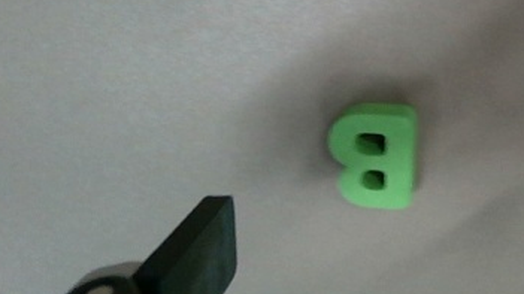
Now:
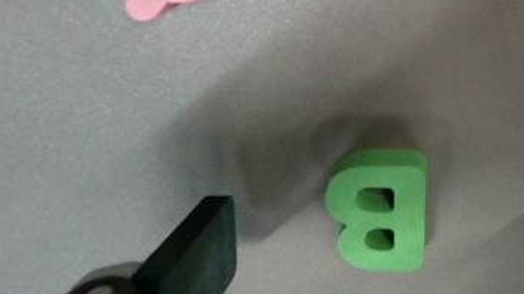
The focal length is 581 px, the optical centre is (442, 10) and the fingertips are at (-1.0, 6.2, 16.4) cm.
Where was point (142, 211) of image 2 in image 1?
[181, 150]
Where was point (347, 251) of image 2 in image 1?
[345, 189]
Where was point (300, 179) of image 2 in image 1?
[310, 126]
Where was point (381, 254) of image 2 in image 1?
[374, 193]
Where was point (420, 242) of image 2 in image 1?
[408, 184]
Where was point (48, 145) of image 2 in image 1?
[107, 89]
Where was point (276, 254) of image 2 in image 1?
[288, 191]
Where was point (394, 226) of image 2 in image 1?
[385, 168]
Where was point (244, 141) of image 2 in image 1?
[265, 91]
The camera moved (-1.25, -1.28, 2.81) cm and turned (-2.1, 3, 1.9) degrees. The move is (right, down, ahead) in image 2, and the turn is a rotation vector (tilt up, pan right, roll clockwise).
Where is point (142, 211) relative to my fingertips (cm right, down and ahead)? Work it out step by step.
Same point in image 1: (181, 150)
Lens distortion: small
With the camera's turn undone = (181, 150) rotated by (2.1, -3, -1.9) degrees = (151, 140)
Disparity in y = 140 - 211 = -71 px
Pixels from centre = 140 - 10 = 130 px
Depth = (focal length * move down - pixels from centre * move ahead) / disparity = (581 * (-1.28) - 130 * 2.81) / (-71) = (-743.68 - 365.3) / (-71) = -1108.98 / (-71) = 15.6 cm
Right of the camera = (x - centre x) * depth / focal length = (142 - 442) * 15.6 / 581 = -8.1 cm
Down from the camera = (y - centre y) * depth / focal length = (211 - 10) * 15.6 / 581 = 5.4 cm
From the fingertips = (right, down, depth) - fingertips = (-8.1, 5.4, 15.6) - (-1.0, 6.2, 16.4) = (-7.1, -0.8, -0.8) cm
Is that point where the fingertips would close? no
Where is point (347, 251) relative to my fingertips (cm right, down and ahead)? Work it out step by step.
Same point in image 1: (345, 189)
Lens distortion: small
With the camera's turn undone = (345, 189) rotated by (2.1, -3, -1.9) degrees = (320, 171)
Disparity in y = 171 - 251 = -80 px
Pixels from centre = 171 - 10 = 161 px
Depth = (focal length * move down - pixels from centre * move ahead) / disparity = (581 * (-1.28) - 161 * 2.81) / (-80) = (-743.68 - 452.41) / (-80) = -1196.09 / (-80) = 15.0 cm
Right of the camera = (x - centre x) * depth / focal length = (347 - 442) * 15.0 / 581 = -2.5 cm
Down from the camera = (y - centre y) * depth / focal length = (251 - 10) * 15.0 / 581 = 6.2 cm
From the fingertips = (right, down, depth) - fingertips = (-2.5, 6.2, 15.0) - (-1.0, 6.2, 16.4) = (-1.5, 0.0, -1.4) cm
Is that point where the fingertips would close? yes
